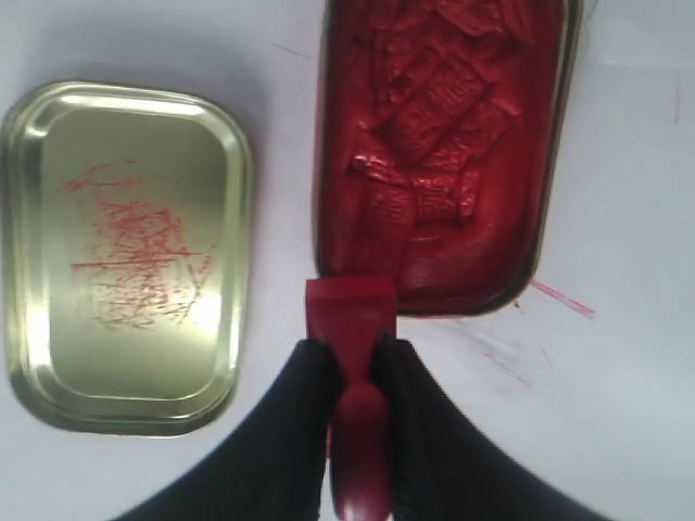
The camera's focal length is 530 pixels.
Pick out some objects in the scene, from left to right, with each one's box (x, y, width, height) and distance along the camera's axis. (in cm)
gold metal tray: [2, 82, 251, 354], 20.3 cm
red paint tray: [316, 0, 266, 314], 19.4 cm

